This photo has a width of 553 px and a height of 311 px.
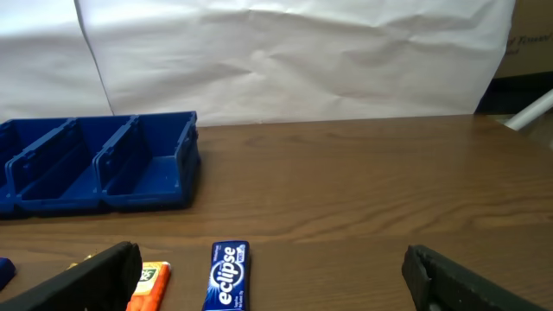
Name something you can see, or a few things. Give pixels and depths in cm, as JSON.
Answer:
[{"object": "brown cardboard box", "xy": [528, 47], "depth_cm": 66.3}, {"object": "plain white sheet backdrop", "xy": [294, 60], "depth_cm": 56.2}]

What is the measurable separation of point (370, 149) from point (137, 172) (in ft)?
1.308

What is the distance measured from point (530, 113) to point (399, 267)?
0.767 metres

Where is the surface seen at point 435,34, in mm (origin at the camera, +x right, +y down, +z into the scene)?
(319, -245, 559)

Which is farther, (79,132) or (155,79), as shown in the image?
(155,79)

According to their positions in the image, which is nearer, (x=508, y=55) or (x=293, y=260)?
(x=293, y=260)

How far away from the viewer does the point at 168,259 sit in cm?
30.9

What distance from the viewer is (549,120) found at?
789mm

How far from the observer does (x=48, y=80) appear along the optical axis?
54.1cm

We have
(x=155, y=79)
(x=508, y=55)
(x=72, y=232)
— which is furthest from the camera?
(x=508, y=55)

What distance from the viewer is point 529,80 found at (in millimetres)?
745

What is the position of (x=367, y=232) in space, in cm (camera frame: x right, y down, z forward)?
(11.1, 8.9, 33.8)

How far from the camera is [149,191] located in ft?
1.347

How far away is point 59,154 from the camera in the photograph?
1.345 ft

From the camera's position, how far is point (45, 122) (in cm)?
45.4

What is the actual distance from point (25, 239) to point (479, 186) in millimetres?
612

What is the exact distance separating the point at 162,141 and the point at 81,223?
0.572 ft

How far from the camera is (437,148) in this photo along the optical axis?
1.712 feet
